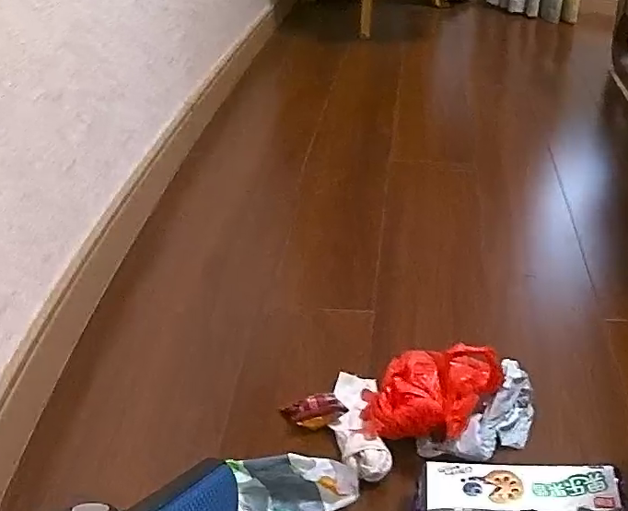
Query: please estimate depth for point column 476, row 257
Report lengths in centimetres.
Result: Roughly 86.9 cm from the viewpoint.
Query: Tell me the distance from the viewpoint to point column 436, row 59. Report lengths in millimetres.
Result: 1471 mm.
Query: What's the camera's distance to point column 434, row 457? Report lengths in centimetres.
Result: I'd say 61.0 cm.
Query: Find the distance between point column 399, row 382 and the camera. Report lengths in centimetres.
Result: Looks like 62.6 cm.
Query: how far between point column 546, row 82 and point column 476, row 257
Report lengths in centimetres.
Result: That's roughly 66.4 cm.
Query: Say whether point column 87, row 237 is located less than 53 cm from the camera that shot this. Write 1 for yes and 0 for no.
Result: 0
